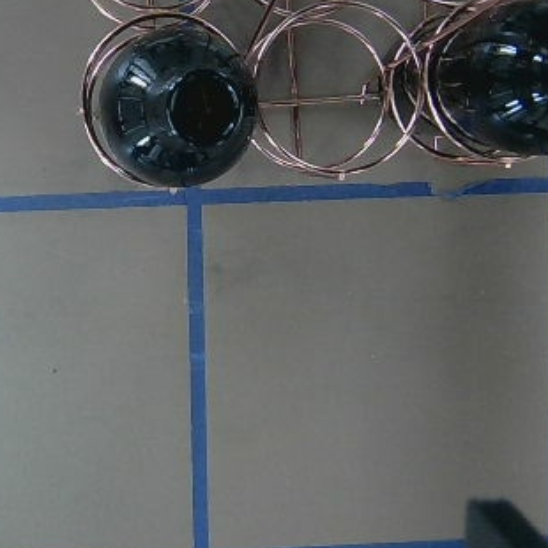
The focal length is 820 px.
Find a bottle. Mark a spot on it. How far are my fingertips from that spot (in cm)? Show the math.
Where the fingertips would meet: pixel (210, 523), depth ≈ 16.0 cm
Bottle: pixel (177, 101), depth ≈ 26.5 cm
Ahead = object depth − fingertip depth = 26.5 − 16.0 = 10.5 cm
Right of the fingertips ≈ -0.4 cm
Down from the fingertips ≈ -9.7 cm
Distance = √(ahead² + right² + down²) = √(10.5² + (-0.4)² + (-9.7)²) = 14.3 cm
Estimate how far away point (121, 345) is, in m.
0.528
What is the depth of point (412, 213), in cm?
52.8
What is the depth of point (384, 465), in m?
0.539
